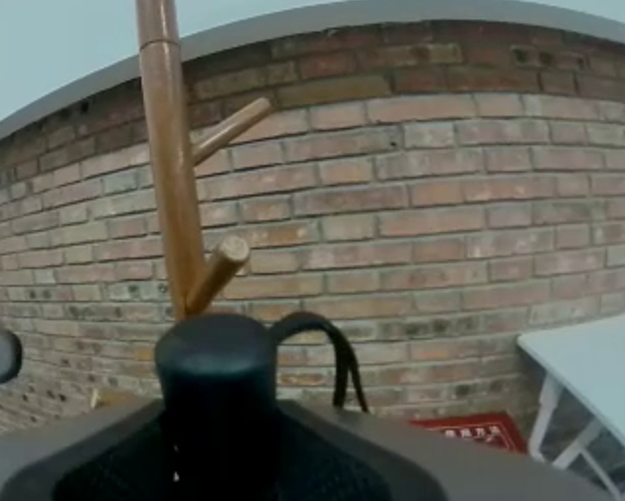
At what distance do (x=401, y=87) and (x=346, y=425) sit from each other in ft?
2.21

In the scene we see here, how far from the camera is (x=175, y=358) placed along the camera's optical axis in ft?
0.27

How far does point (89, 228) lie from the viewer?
2.134 feet

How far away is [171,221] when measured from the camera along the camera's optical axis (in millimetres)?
197

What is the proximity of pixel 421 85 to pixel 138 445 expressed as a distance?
730 mm

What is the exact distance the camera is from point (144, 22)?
16.8 centimetres

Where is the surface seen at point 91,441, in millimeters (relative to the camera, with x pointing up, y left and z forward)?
(-51, 54, 54)

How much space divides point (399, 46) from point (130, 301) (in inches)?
35.28

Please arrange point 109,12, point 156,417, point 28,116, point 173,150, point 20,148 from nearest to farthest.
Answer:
1. point 156,417
2. point 173,150
3. point 109,12
4. point 28,116
5. point 20,148

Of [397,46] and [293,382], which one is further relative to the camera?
[293,382]

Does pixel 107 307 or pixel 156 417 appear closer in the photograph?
pixel 156 417

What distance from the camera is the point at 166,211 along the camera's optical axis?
19.5 cm

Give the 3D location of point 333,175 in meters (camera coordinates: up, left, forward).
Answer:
(0.156, -0.046, 0.633)

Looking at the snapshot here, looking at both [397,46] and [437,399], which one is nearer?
[397,46]

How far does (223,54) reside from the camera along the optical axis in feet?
1.91

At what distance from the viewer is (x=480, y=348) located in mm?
695

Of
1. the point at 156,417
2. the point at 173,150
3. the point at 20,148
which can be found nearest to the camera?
the point at 156,417

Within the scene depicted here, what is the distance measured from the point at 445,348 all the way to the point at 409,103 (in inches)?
21.43

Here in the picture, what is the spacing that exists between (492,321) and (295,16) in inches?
29.73

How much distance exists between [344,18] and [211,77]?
31.1 cm

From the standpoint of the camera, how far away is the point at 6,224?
65.0 cm

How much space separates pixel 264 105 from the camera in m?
0.24

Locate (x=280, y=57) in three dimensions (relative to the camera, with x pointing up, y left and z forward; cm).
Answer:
(41.9, 5.0, 58.9)
